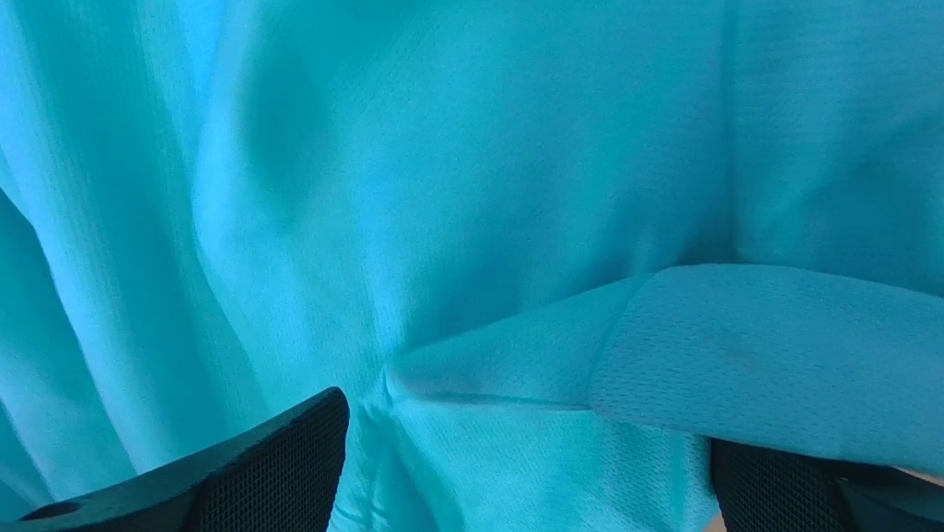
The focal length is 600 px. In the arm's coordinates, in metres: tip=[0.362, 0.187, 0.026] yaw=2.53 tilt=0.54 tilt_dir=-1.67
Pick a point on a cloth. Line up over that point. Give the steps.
Cloth: pixel (474, 177)
Spot straight below the gripper: (538, 378)
Error right in the picture ≈ -0.015 m
Error up in the picture ≈ 0.052 m
Picture right, in the arm's axes = (cos(yaw), sin(yaw)) = (cos(2.53), sin(2.53)) = (-0.819, 0.574)
Picture up, in the arm's axes = (-sin(yaw), cos(yaw)) = (-0.574, -0.819)
Move = error right * picture right + error up * picture up = -0.015 * (-0.819, 0.574) + 0.052 * (-0.574, -0.819) = (-0.018, -0.051) m
Target = tip + move = (0.362, 0.187) + (-0.018, -0.051) = (0.344, 0.136) m
Distance to move = sqrt((-0.018)^2 + (-0.051)^2) = 0.054 m
Lined up already (within 0.02 m)? 0.054 >= 0.02, so no
